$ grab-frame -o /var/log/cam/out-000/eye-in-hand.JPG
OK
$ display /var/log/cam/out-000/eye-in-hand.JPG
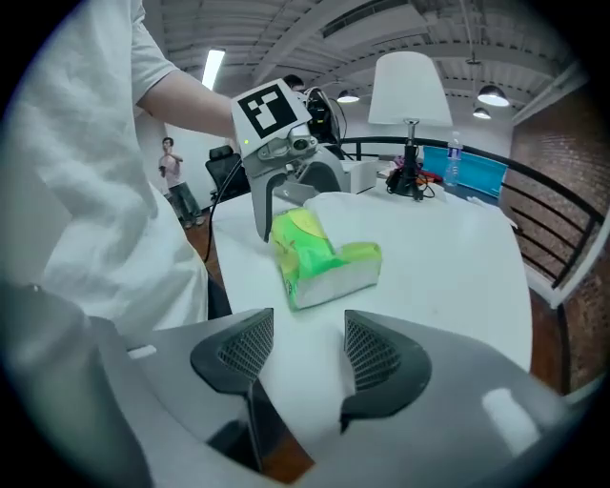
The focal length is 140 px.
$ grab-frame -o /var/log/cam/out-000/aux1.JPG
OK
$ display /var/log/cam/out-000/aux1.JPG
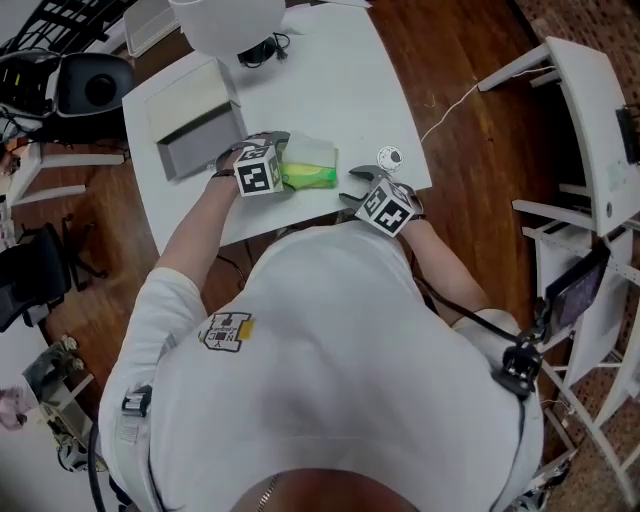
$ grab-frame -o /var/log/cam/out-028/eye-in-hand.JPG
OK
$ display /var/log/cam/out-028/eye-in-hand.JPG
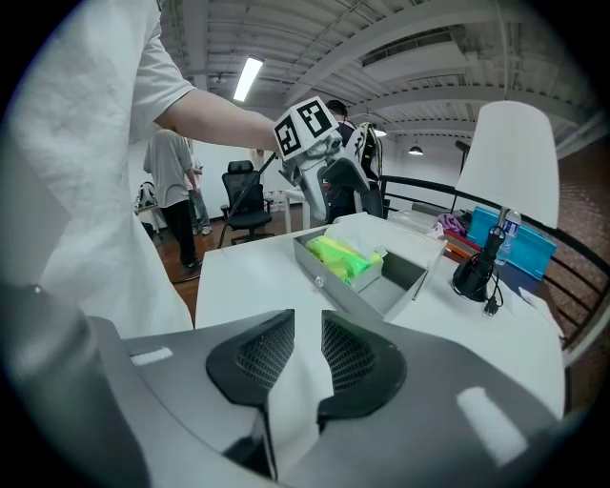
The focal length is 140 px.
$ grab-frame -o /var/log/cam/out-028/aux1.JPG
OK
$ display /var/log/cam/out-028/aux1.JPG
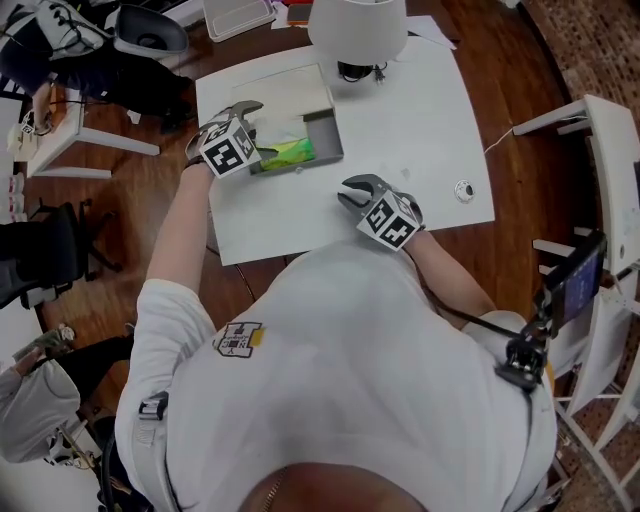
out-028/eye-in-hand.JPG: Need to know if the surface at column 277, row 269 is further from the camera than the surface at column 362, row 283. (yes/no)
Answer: Yes.
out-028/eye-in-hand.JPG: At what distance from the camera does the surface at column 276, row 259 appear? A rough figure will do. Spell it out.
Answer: Three hundred thirty-nine millimetres.
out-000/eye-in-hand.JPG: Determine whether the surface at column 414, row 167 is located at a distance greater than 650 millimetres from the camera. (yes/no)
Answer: No.
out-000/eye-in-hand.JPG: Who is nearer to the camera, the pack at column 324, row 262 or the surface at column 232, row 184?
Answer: The pack at column 324, row 262.
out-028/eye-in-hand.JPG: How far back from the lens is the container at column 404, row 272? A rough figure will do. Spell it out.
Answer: Two hundred twenty-eight millimetres.
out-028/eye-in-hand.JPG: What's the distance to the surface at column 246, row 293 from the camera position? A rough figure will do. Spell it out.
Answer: Two hundred forty-three millimetres.
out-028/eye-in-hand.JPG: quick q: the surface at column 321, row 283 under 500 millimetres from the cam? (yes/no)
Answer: Yes.
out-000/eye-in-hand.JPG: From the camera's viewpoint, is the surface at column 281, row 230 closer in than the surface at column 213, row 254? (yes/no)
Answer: Yes.
